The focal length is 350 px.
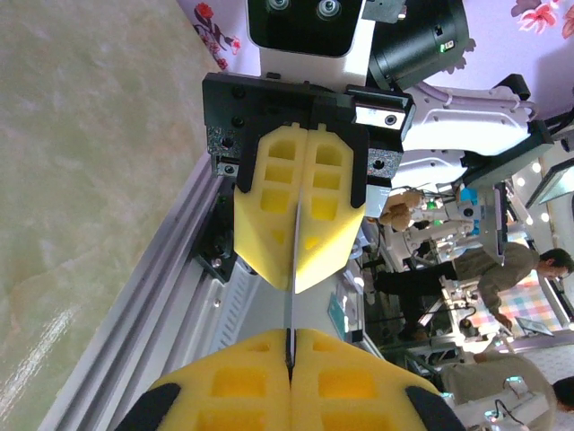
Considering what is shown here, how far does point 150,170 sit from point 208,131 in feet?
0.89

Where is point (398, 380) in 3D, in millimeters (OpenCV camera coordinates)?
(21, 30, 65)

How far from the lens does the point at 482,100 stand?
1.141 ft

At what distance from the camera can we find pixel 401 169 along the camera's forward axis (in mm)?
436

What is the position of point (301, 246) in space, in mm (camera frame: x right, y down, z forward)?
(5, 11, 127)

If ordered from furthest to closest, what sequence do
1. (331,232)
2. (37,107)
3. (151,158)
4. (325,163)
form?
(151,158) > (37,107) > (325,163) > (331,232)

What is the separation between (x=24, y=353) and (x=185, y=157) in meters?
0.30

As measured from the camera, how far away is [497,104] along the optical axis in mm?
354

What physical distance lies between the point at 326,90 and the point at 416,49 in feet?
0.26

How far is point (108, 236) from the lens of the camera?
33.9 cm

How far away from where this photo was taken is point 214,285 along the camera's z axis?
45.6 centimetres

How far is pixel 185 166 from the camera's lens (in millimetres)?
480

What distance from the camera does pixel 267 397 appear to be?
61 mm

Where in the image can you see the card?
[291, 310]

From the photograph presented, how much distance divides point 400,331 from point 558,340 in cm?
127.7

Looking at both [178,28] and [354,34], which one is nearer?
[354,34]

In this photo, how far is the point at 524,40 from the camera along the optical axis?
62.2cm

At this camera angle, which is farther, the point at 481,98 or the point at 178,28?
the point at 178,28
